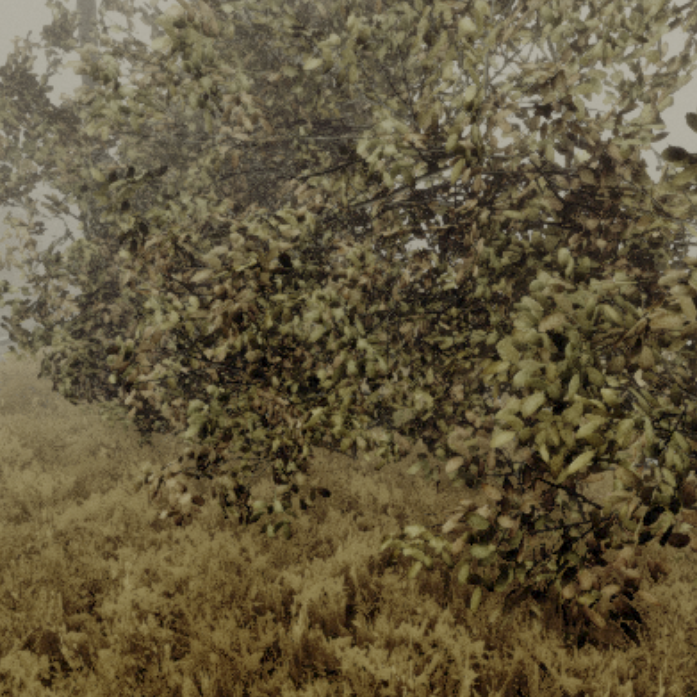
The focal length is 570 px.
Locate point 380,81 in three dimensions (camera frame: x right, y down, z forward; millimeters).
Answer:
(329, -2340, 5458)

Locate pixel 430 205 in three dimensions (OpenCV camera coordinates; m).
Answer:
(0.61, -0.99, 4.20)

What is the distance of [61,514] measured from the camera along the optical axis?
5842 millimetres

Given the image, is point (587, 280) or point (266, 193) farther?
point (266, 193)

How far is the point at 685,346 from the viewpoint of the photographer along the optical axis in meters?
4.06

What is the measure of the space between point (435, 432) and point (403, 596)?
1868 millimetres

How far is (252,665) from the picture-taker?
123 inches

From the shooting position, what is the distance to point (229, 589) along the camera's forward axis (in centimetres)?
363

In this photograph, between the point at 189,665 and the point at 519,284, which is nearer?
the point at 189,665

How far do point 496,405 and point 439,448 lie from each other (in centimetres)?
73

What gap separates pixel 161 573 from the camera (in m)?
4.35

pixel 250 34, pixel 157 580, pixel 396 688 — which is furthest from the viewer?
pixel 250 34

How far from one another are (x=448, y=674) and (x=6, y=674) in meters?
2.82

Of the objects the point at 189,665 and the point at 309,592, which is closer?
the point at 189,665

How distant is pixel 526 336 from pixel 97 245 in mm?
5743

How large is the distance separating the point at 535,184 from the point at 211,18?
93.8 inches

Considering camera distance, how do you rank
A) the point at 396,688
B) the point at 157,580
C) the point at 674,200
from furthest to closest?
1. the point at 157,580
2. the point at 674,200
3. the point at 396,688

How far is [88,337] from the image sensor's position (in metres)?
7.23

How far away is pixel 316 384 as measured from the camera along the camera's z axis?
3982 millimetres

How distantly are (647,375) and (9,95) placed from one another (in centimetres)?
658

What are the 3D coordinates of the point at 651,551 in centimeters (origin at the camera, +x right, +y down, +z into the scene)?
(232, 156, 398)

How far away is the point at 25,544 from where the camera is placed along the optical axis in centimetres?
484

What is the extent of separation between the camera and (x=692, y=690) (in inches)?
118
